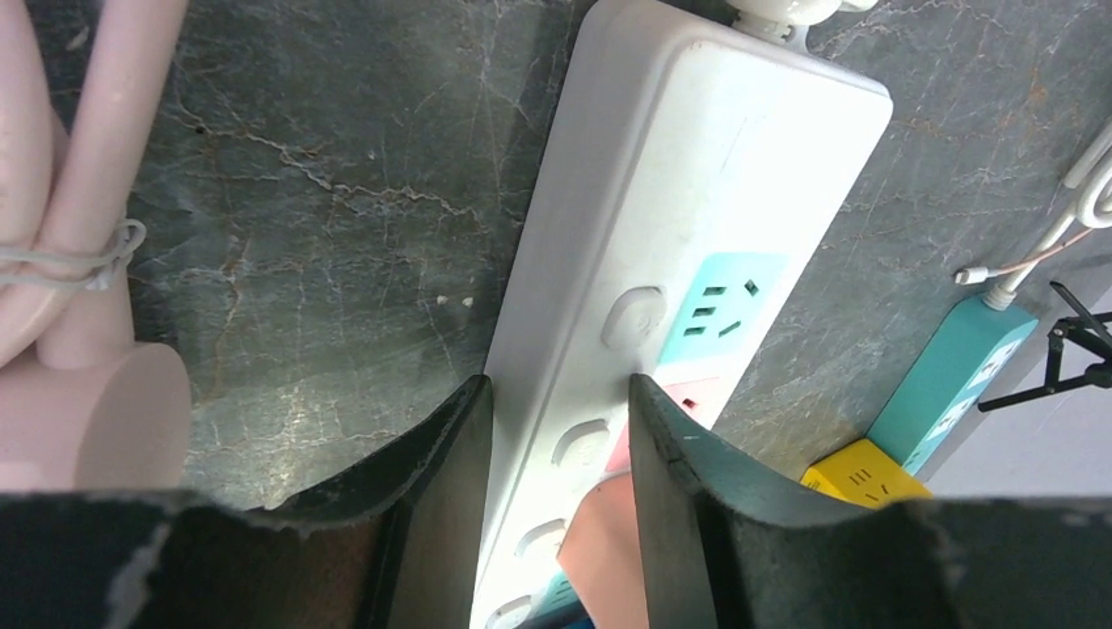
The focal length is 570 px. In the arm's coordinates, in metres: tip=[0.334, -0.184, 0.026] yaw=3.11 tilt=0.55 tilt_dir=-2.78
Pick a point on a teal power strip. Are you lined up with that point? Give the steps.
Teal power strip: pixel (978, 337)
Spot straight below the gripper: (557, 387)
Offset right in the image: about 0.286 m
Offset up in the image: about -0.112 m (as if seen from straight overhead; perspective puts the point's pixel above the landing spot)
Image right, in the arm's axes = (cos(yaw), sin(yaw)) = (cos(3.11), sin(3.11)) = (-1.000, 0.032)
Image up, in the arm's axes = (-sin(yaw), cos(yaw)) = (-0.032, -1.000)
Move = offset right * image right + offset up * image up = 0.286 * (-1.000, 0.032) + (-0.112) * (-0.032, -1.000) = (-0.282, 0.121) m
New position = tip + move = (0.334, -0.184) + (-0.282, 0.121) = (0.052, -0.063) m
Length of the move = sqrt((-0.282)^2 + 0.121^2) = 0.307 m
Lined up (within 0.02 m)? 0.307 >= 0.02, so no
